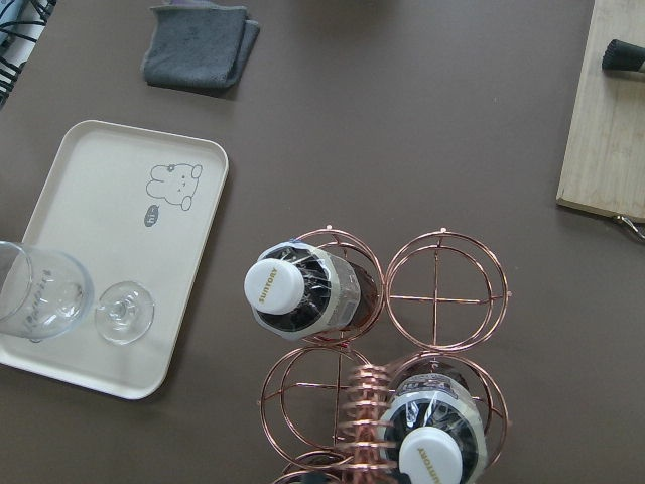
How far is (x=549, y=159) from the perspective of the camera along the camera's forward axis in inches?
21.11

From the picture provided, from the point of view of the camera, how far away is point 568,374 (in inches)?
18.76

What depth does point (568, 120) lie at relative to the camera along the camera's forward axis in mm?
545

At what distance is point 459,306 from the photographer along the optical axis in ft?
1.657

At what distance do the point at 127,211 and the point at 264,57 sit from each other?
262 mm

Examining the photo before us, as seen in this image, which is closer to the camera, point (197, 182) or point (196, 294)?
point (196, 294)

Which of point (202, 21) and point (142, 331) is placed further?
point (202, 21)

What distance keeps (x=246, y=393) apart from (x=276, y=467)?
0.080 metres

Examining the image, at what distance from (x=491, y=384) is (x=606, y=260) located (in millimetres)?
183

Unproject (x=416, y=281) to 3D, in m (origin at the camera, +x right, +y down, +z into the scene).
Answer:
(0.103, 0.041, 0.516)

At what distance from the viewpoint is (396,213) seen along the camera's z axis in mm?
538

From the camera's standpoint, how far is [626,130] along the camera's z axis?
52.0 centimetres

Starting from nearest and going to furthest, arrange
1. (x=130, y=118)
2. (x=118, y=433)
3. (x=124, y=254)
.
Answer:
(x=118, y=433), (x=124, y=254), (x=130, y=118)

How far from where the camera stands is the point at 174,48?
614mm

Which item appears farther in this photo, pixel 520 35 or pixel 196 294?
pixel 520 35

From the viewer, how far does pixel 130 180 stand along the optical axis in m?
0.580

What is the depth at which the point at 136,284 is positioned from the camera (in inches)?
21.38

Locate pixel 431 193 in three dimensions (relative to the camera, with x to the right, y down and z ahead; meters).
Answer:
(0.125, -0.060, 0.540)

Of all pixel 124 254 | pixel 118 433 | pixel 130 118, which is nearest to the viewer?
pixel 118 433

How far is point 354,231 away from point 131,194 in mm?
277

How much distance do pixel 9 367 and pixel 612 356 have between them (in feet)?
2.156

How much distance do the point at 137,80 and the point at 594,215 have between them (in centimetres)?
58.4

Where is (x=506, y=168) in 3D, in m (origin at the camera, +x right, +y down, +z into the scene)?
(0.211, -0.087, 0.539)
